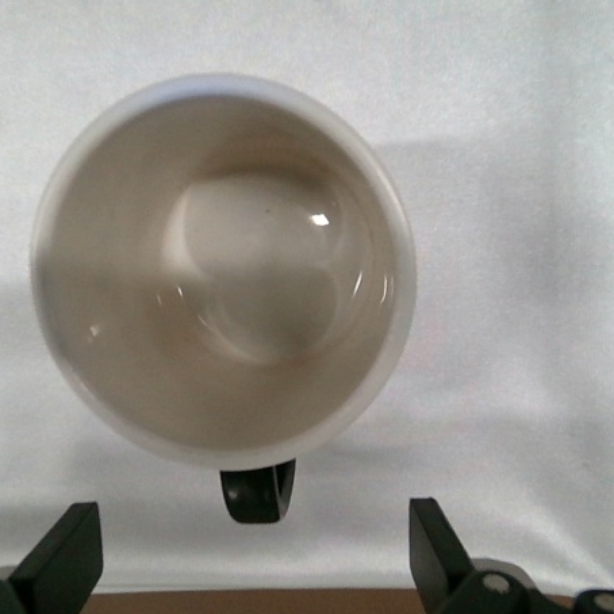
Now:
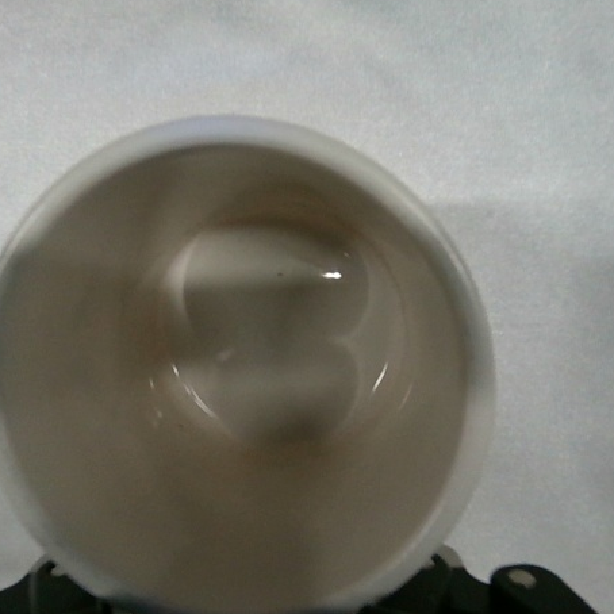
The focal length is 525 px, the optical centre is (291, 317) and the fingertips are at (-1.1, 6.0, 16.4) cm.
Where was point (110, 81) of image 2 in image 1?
[80, 17]
